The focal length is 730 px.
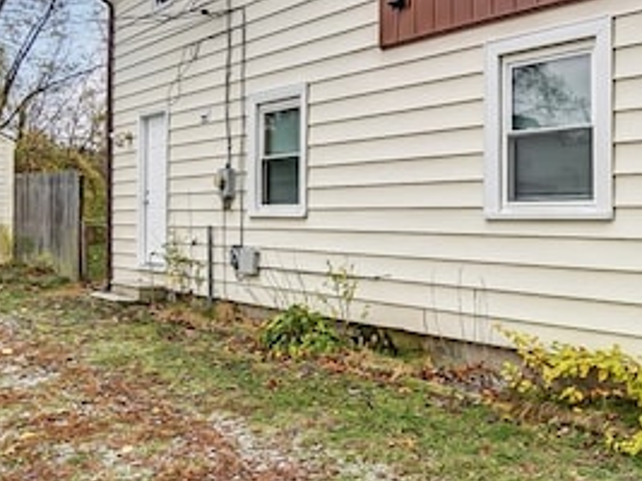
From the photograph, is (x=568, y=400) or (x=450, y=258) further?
(x=450, y=258)

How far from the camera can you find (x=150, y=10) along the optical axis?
33.1ft

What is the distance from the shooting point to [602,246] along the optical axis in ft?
14.5

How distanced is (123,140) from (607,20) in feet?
25.0

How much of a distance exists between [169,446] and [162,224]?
18.4ft

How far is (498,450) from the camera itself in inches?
154

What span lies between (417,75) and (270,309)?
2.99 m

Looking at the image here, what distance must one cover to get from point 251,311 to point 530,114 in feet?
13.4

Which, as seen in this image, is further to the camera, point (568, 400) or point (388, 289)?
point (388, 289)

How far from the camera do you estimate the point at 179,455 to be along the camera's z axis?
13.5 ft

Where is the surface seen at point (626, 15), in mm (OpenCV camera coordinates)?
(1869, -1383, 4217)

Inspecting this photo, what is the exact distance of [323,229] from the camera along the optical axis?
22.7 ft

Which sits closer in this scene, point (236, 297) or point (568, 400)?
point (568, 400)

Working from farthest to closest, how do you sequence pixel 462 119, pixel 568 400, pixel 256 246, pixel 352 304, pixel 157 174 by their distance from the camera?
pixel 157 174 > pixel 256 246 > pixel 352 304 > pixel 462 119 > pixel 568 400

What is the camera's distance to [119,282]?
34.8 ft

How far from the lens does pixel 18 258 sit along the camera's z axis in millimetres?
14130

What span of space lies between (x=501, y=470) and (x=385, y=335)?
106 inches

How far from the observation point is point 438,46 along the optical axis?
18.3 feet

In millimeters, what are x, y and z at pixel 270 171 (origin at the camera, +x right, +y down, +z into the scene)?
(-467, -706, 7776)

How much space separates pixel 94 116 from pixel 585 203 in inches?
669

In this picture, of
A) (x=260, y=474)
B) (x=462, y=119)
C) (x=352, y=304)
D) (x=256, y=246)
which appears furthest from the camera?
(x=256, y=246)

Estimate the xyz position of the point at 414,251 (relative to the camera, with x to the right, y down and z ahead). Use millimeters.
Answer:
(778, 87, 5883)

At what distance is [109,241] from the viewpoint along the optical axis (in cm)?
1083
